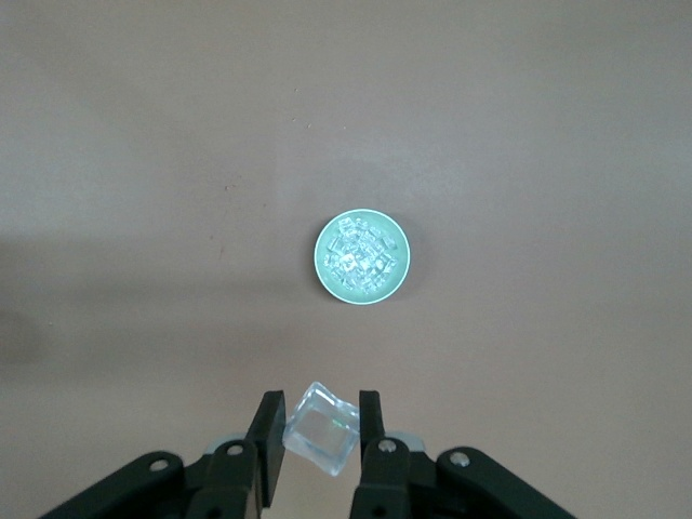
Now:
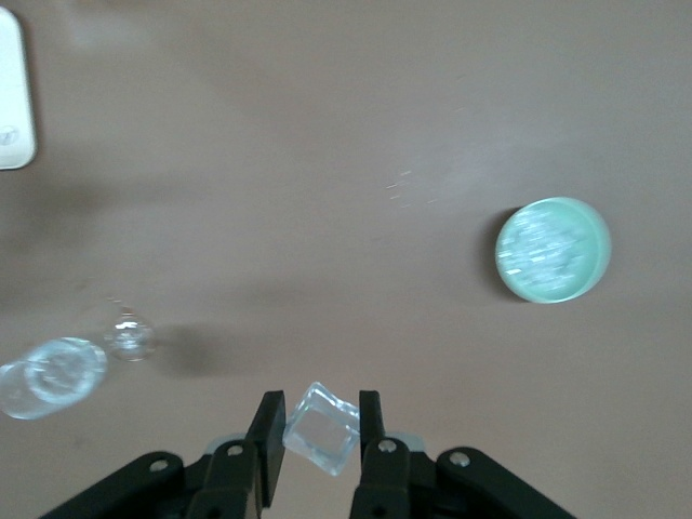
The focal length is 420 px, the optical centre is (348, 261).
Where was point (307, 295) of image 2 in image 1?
[141, 286]
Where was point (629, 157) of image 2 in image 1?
[445, 175]
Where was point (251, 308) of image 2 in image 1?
[84, 296]
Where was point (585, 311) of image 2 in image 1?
[401, 314]
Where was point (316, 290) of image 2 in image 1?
[149, 281]
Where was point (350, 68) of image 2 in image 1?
[189, 70]
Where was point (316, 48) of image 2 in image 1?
[156, 47]
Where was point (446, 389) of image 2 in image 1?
[272, 381]
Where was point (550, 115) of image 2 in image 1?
[375, 131]
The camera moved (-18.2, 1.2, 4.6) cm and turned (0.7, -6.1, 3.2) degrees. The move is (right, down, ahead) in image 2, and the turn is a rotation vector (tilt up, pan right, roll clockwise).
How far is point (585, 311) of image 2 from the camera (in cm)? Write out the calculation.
Match in image 1: (401, 314)
Lens distortion: small
Without the rotation = (401, 314) rotated by (-0.7, 6.1, -3.2) degrees = (450, 316)
Disparity in x = 450 - 585 = -135 px
Pixels from centre = 450 - 348 = 102 px
Depth = (focal length · move right - pixels from centre · move ahead) / disparity = (420 · (-18.2) - 102 · 4.6) / (-135) = (-7644 - 469.2) / (-135) = -8113.2 / (-135) = 60.1 cm
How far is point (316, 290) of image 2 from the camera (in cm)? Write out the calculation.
Match in image 1: (149, 281)
Lens distortion: small
Without the rotation = (149, 281) rotated by (-0.7, 6.1, -3.2) degrees = (203, 295)
Disparity in x = 203 - 316 = -113 px
Pixels from centre = 203 - 348 = -145 px
Depth = (focal length · move right - pixels from centre · move ahead) / disparity = (420 · (-18.2) - (-145) · 4.6) / (-113) = (-7644 - (-667)) / (-113) = -6977 / (-113) = 61.7 cm
